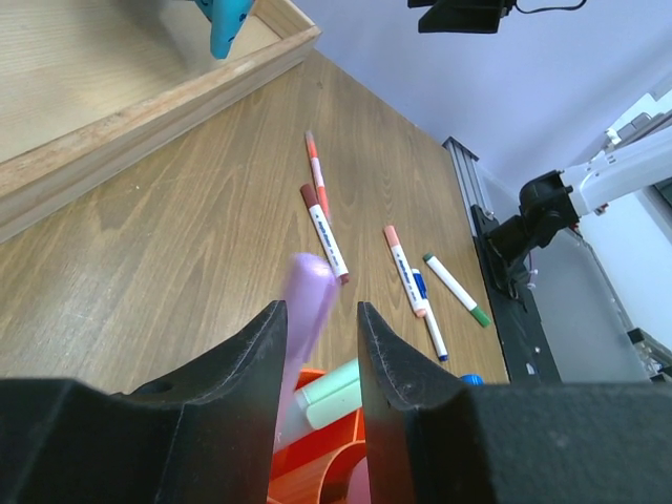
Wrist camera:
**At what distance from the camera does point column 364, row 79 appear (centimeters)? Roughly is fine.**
The camera is 80 centimeters from point column 364, row 79.

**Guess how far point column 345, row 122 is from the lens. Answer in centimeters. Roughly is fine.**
Looks like 63 centimeters.

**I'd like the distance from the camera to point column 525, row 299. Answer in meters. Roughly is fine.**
Roughly 0.66 meters.

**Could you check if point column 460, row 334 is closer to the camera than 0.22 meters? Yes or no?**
no

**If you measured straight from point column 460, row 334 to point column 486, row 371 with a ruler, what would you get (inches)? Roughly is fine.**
Around 2 inches, point to point.

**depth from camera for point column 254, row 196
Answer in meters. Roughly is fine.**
Somewhere near 0.41 meters.

